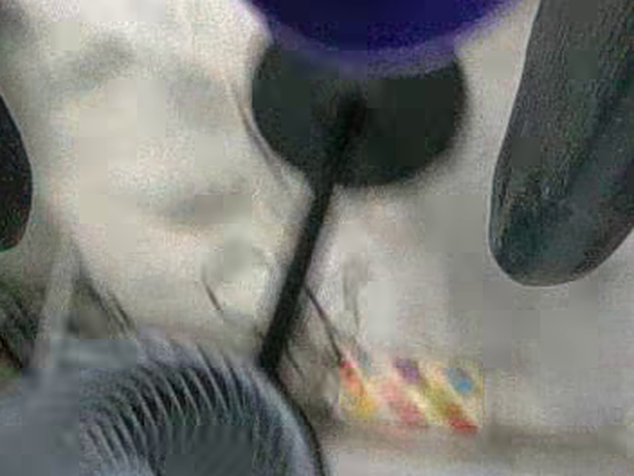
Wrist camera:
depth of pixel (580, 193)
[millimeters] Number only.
76
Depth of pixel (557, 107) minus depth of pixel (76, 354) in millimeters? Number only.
-437
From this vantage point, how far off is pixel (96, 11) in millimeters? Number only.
987
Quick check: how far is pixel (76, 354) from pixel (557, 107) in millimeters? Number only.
488
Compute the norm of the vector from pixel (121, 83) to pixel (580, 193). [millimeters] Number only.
1046
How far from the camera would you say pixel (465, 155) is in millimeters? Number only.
988
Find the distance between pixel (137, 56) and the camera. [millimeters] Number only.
1016
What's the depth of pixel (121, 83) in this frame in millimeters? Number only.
1053
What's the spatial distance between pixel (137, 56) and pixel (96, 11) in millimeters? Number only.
76
